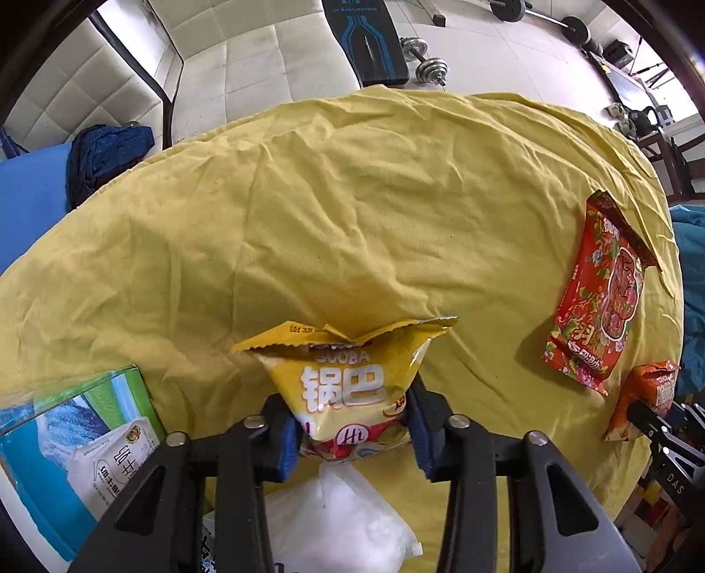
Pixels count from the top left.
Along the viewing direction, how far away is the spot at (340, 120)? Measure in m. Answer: 0.117 metres
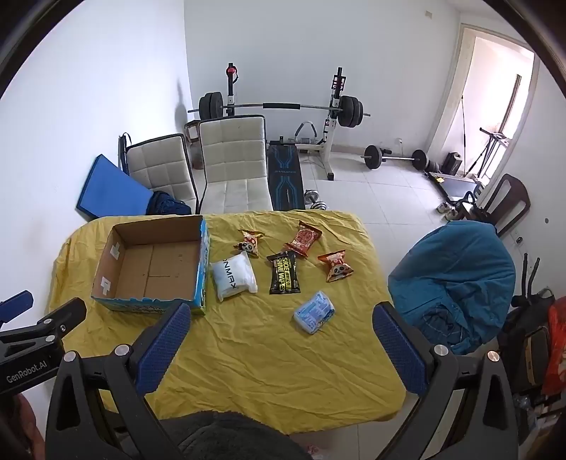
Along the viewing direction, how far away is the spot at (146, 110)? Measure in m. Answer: 1.105 metres
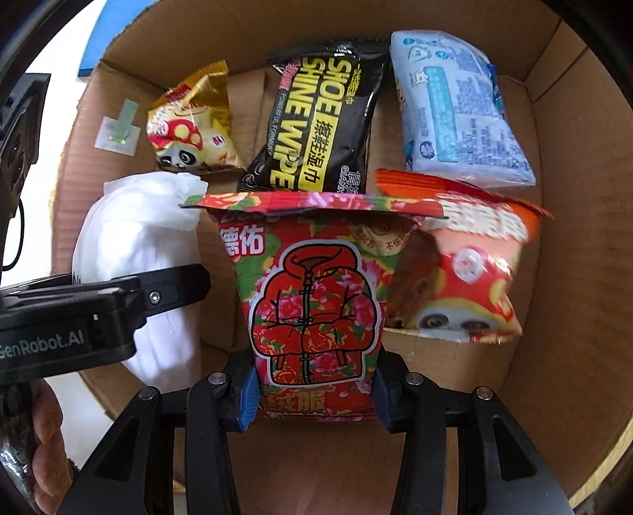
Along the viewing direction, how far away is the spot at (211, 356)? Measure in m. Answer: 0.174 metres
